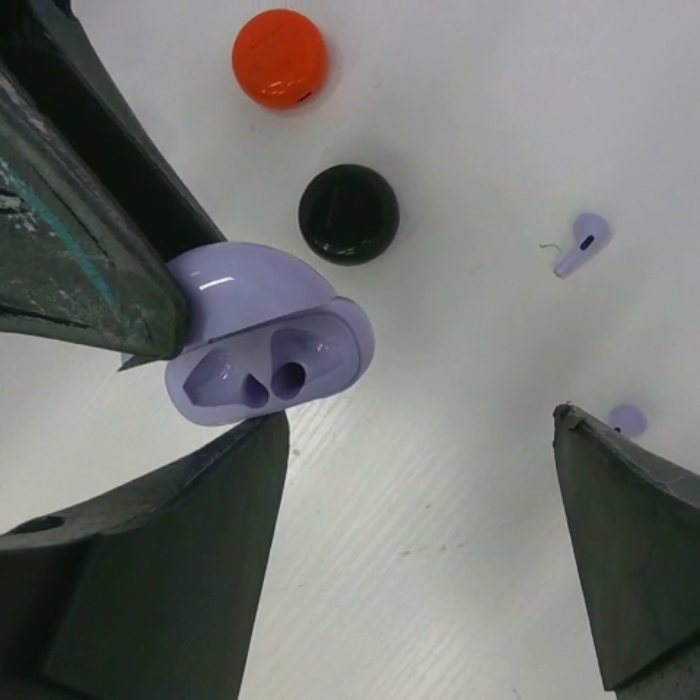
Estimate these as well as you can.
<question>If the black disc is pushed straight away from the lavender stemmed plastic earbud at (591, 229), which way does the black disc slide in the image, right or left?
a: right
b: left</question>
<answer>b</answer>
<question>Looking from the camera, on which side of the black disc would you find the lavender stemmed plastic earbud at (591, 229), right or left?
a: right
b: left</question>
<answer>a</answer>
